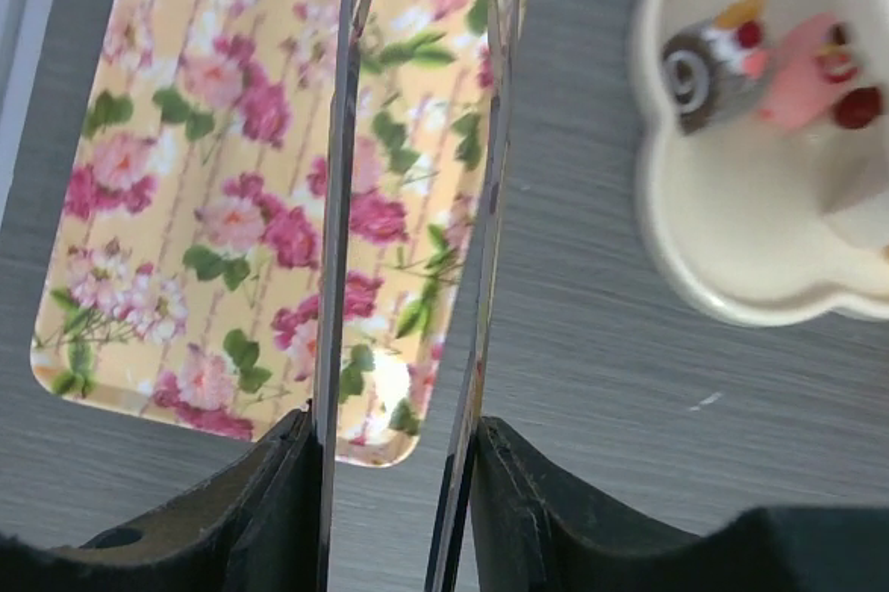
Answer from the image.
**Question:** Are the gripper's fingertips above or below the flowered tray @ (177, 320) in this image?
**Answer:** below

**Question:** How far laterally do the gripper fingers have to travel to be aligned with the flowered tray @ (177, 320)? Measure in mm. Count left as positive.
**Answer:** +124

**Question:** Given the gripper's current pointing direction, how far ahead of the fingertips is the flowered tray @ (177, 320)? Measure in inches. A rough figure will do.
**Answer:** 6

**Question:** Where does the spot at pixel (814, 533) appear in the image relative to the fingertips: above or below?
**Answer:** below

